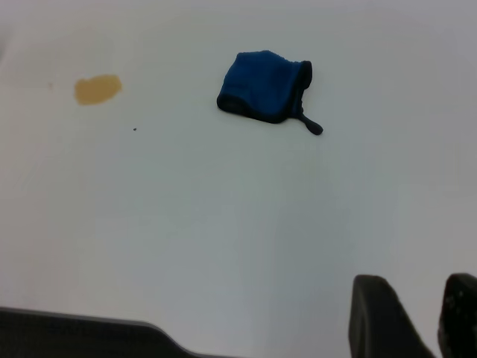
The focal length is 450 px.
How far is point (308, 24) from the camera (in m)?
0.713
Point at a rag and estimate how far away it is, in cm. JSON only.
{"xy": [264, 95], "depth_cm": 61.7}
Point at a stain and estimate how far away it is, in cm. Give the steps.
Position in the image: (98, 89)
Opposite edges: (75, 94), (121, 85)
Apparent span = √((121 - 75)² + (94 - 85)²) = 47 px
Physical span ≈ 6.5 cm
Depth = focal length · physical span / apparent span = 450 · 6.5 / 47 = 62.2 cm
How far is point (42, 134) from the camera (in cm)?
59.4
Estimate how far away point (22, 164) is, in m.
0.569
